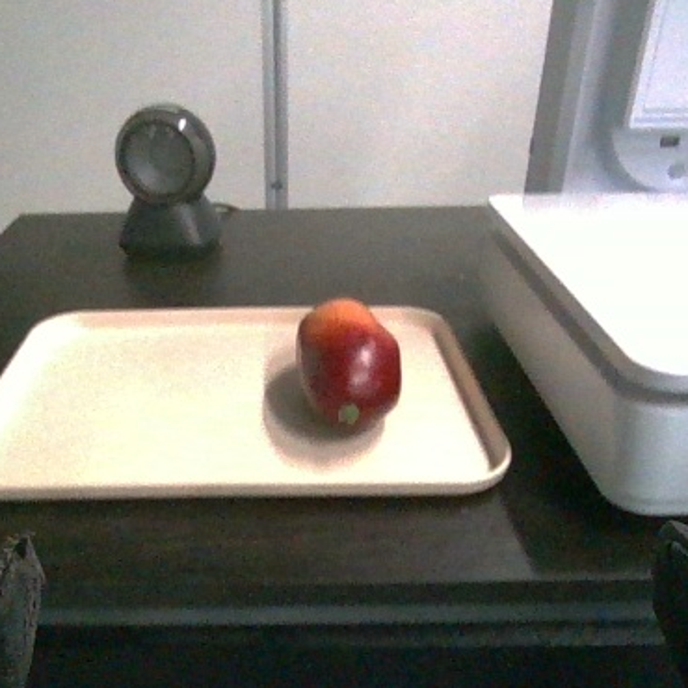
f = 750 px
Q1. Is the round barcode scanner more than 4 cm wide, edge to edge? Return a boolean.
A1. true

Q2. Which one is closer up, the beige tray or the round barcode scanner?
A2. the beige tray

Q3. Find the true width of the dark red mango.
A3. ~5.7 cm

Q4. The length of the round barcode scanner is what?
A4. ~13.5 cm

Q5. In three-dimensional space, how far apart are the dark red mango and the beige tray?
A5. ~13.2 cm

